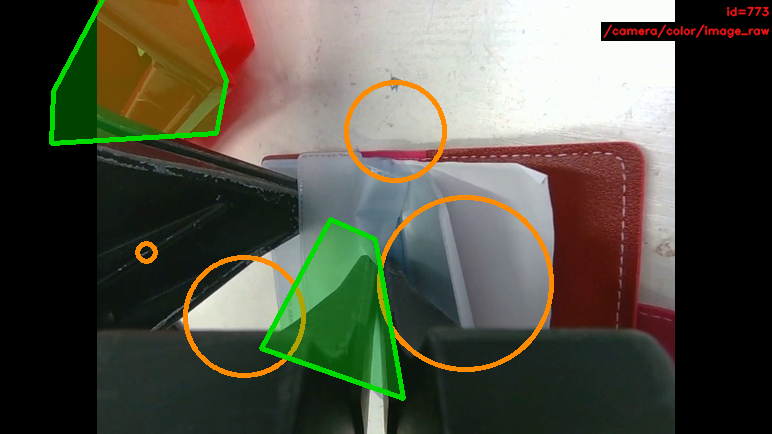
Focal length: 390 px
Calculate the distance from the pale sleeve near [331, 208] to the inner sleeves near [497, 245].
6.2 cm
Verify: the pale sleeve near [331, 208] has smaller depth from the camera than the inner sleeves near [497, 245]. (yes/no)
no
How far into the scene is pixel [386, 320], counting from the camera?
8.7 cm
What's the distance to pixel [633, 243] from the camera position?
9.7 cm
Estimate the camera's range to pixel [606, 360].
3.2 cm
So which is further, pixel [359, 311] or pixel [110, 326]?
pixel [110, 326]
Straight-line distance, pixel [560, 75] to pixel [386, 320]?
7.6 cm
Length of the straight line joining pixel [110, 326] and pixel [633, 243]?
14.5 cm
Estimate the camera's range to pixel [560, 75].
10.1 cm
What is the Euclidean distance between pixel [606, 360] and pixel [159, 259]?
12.2 cm
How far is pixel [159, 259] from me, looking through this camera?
11.8 cm
